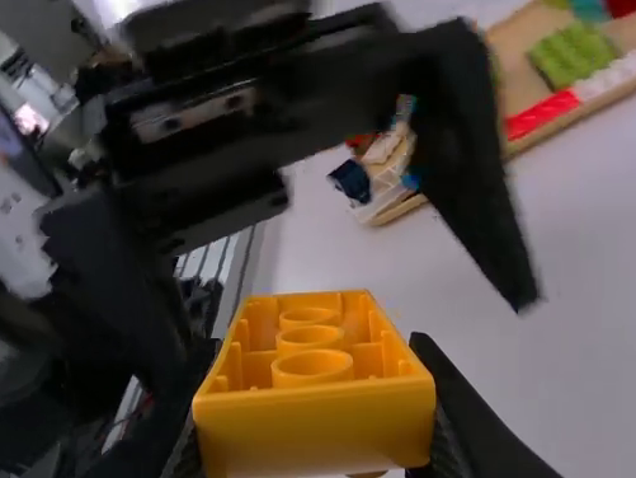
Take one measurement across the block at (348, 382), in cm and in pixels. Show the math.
True size ≈ 3.3 cm
Edge pixels: (196, 393), (432, 377)
Size in pixels = √((432 - 196)² + (393 - 377)²) = 237 px
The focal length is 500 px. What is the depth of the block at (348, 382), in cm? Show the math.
Distance from the camera = focal length × true size / size in pixels = 500 × 3.3 / 237 = 7.0 cm
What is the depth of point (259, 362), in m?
0.087
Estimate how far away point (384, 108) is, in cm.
17.2
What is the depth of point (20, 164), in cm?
81.6
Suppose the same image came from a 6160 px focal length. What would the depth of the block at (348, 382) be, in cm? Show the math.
Distance from the camera = focal length × true size / size in pixels = 6160 × 3.3 / 237 = 85.8 cm
